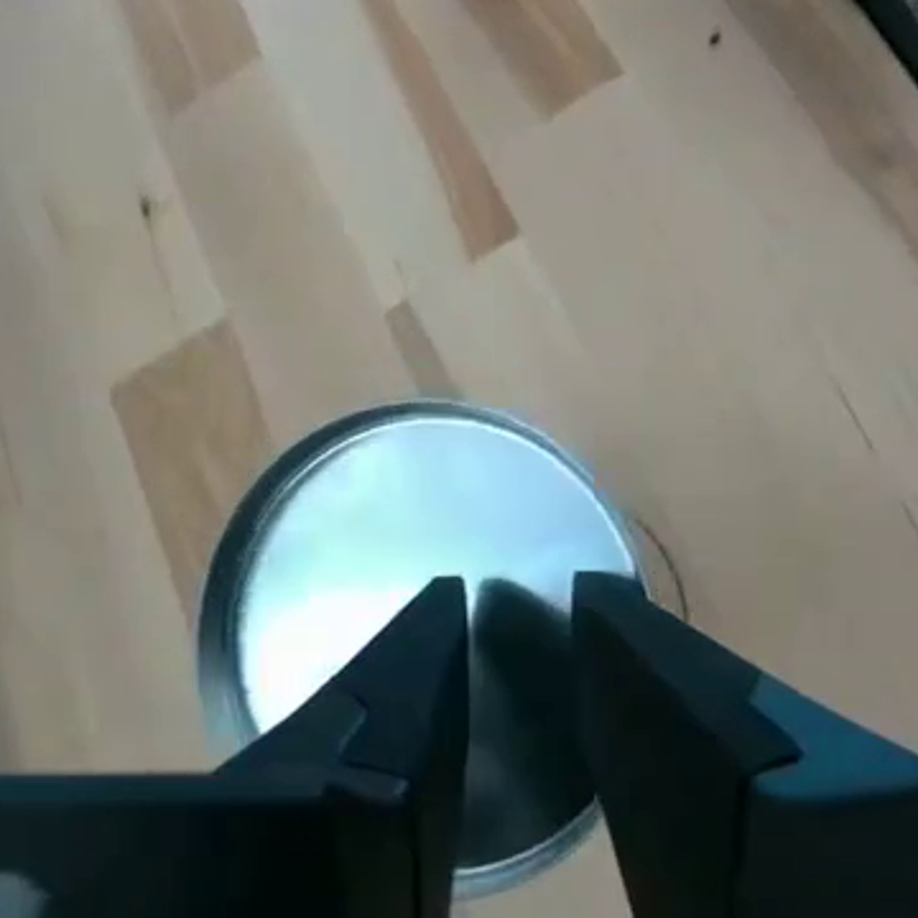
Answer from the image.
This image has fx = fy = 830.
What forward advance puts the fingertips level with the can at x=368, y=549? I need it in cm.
1.0 cm ahead.
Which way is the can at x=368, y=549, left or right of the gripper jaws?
Confirmed: left.
